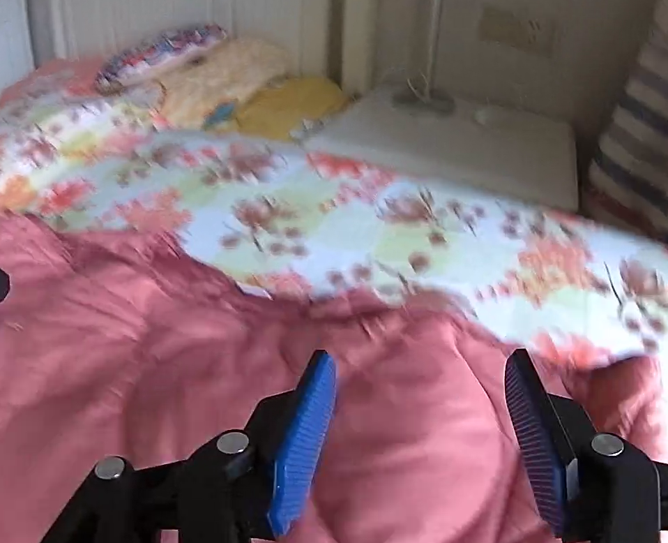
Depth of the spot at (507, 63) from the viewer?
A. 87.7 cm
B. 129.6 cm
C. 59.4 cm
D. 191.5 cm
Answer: A
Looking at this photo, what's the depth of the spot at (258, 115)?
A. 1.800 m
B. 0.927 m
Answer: B
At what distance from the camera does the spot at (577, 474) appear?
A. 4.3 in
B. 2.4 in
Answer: B
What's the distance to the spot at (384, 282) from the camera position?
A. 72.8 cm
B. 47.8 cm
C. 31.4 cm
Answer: C
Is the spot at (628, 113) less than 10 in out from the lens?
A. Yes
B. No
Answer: B
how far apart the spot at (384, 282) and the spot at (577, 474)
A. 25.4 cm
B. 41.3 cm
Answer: A
